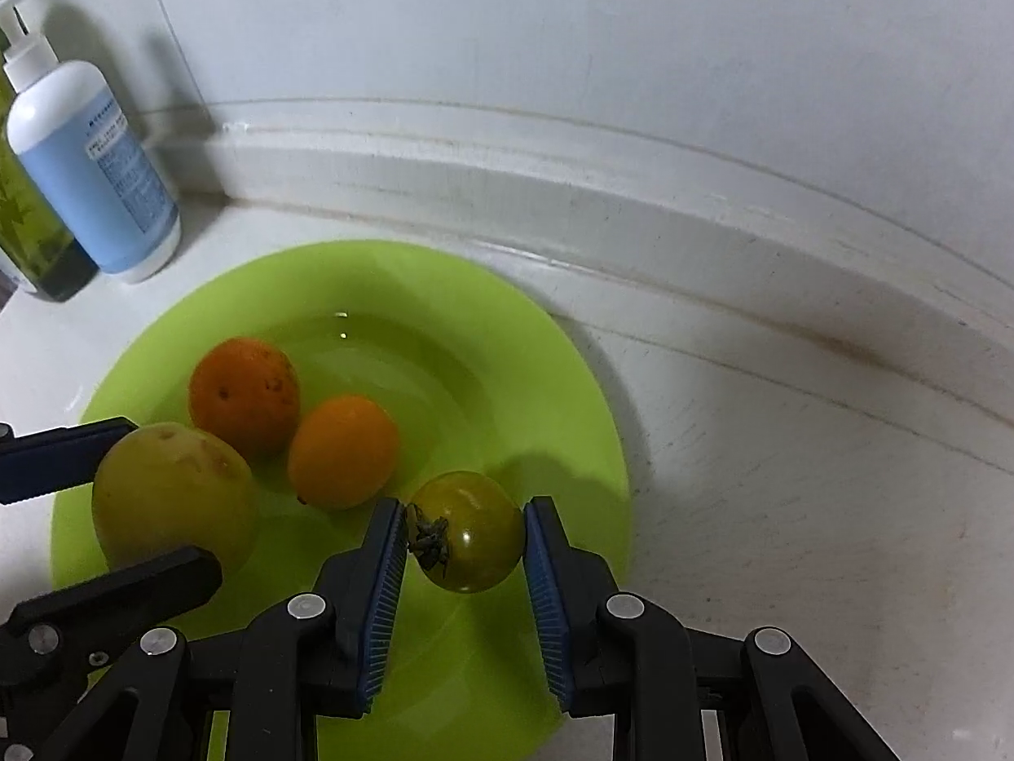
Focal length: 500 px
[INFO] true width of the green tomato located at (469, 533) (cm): 2.6
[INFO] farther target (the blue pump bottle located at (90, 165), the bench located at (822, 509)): blue pump bottle
